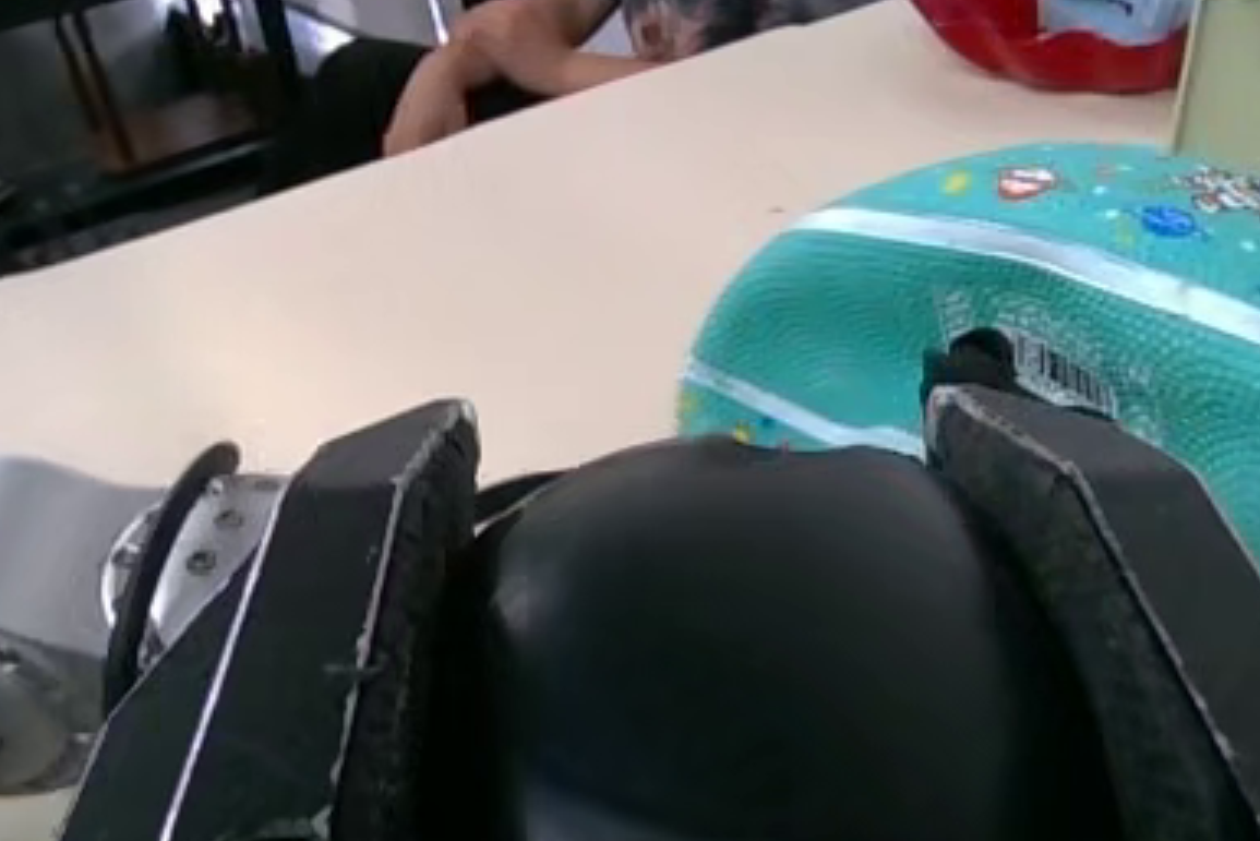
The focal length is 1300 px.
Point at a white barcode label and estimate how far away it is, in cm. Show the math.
Location: (1048, 368)
Opposite edges: (1015, 355), (1117, 406)
Size in the image = √((1117 − 1015)² + (406 − 355)²) = 114 px
Actual size ≈ 2.2 cm
Depth = focal length × actual size / size in the image = 1300 × 2.2 / 114 = 25.1 cm
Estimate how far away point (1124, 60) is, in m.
0.672
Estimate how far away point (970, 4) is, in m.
0.777
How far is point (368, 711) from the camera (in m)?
0.064
